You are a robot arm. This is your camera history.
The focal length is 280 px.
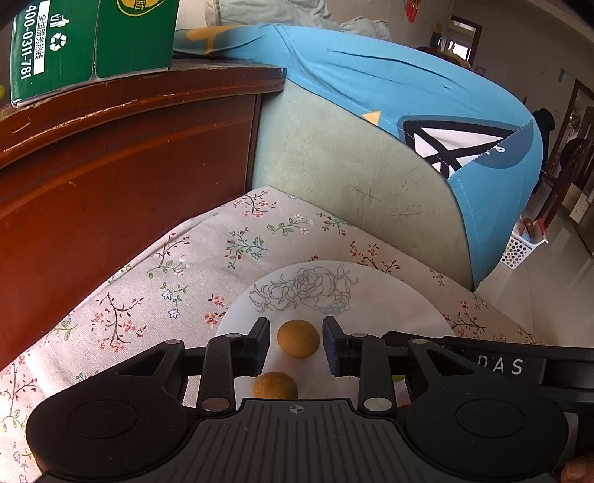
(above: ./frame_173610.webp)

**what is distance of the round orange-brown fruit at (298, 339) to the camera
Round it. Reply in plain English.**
It's about 7 inches away.

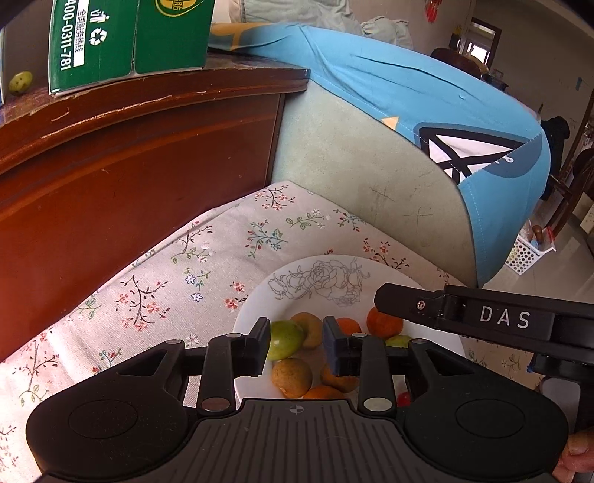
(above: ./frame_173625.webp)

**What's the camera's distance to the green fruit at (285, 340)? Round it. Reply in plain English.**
It's roughly 7 inches from the lens.

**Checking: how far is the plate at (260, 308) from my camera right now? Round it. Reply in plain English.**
Approximately 9 inches.

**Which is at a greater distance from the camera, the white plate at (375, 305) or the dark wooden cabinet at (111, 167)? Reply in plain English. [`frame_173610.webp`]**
Farther: the white plate

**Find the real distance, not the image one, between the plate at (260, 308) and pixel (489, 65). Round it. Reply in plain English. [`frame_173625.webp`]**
Straight line: 189 inches.

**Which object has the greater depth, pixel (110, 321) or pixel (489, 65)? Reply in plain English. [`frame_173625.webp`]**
Pixel (489, 65) lies farther out.

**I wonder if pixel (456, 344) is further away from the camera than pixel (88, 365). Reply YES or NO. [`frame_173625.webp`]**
YES.

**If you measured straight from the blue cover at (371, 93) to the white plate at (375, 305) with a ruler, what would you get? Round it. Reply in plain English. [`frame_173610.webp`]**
Roughly 8 inches in a straight line.

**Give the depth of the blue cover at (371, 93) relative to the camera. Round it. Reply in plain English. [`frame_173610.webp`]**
Close to 9 inches.

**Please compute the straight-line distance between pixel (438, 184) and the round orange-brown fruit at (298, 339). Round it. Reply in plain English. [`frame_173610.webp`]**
8 inches

